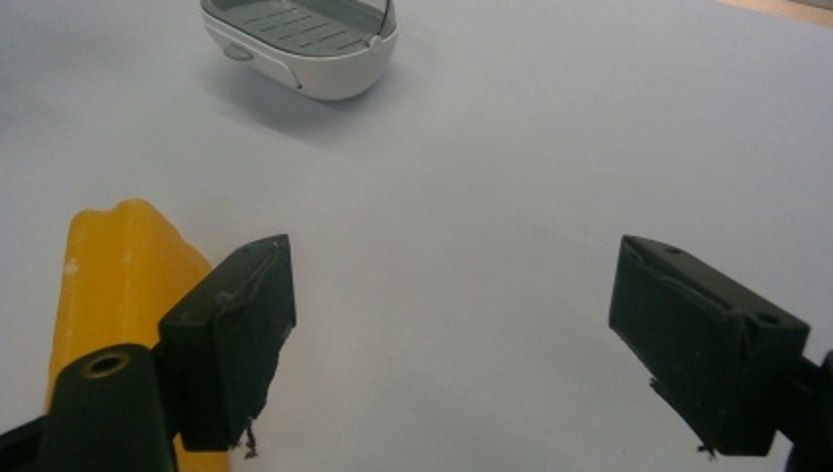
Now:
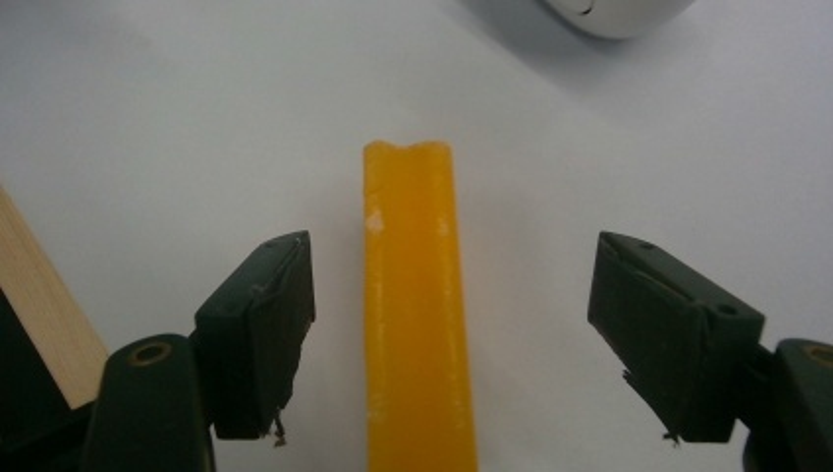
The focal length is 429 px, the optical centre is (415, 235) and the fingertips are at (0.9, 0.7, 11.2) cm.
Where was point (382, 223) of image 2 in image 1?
[76, 266]
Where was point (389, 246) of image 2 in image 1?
[84, 284]
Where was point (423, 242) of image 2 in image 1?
[116, 275]
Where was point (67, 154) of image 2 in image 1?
out of view
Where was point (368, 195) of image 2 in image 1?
[70, 250]
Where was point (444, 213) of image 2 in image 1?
[131, 247]
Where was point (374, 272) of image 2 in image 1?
[66, 309]
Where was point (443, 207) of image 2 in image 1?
[130, 244]
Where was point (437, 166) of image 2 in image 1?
[130, 216]
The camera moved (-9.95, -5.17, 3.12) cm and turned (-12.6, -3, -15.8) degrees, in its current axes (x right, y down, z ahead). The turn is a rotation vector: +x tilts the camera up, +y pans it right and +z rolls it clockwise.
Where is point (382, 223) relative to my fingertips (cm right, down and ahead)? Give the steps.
In image 1: (76, 266)
Lens distortion: small
With the camera's turn undone = (76, 266) rotated by (12.6, 3, 15.8) degrees = (118, 83)
Shift in x = 118 - 382 = -264 px
Pixels from centre = 118 - 415 = -297 px
Depth = (focal length * move right - pixels from centre * move ahead) / shift = (429 * (-9.95) - (-297) * 3.12) / (-264) = (-4268.55 - (-926.64)) / (-264) = -3341.91 / (-264) = 12.7 cm
Right of the camera = (x - centre x) * depth / focal length = (382 - 415) * 12.7 / 429 = -1.0 cm
Down from the camera = (y - centre y) * depth / focal length = (223 - 235) * 12.7 / 429 = -0.4 cm
Offset = (right, down, depth) - fingertips = (-1.0, -0.4, 12.7) - (0.9, 0.7, 11.2) = (-1.9, -1.1, 1.5) cm
Between the fingers? no
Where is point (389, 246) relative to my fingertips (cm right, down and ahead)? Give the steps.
In image 1: (84, 284)
Lens distortion: small
With the camera's turn undone = (84, 284) rotated by (12.6, 3, 15.8) degrees = (124, 103)
Shift in x = 124 - 389 = -265 px
Pixels from centre = 124 - 415 = -291 px
Depth = (focal length * move right - pixels from centre * move ahead) / shift = (429 * (-9.95) - (-291) * 3.12) / (-265) = (-4268.55 - (-907.92)) / (-265) = -3360.63 / (-265) = 12.7 cm
Right of the camera = (x - centre x) * depth / focal length = (389 - 415) * 12.7 / 429 = -0.8 cm
Down from the camera = (y - centre y) * depth / focal length = (246 - 235) * 12.7 / 429 = 0.3 cm
Offset = (right, down, depth) - fingertips = (-0.8, 0.3, 12.7) - (0.9, 0.7, 11.2) = (-1.7, -0.4, 1.5) cm
Between the fingers? maybe
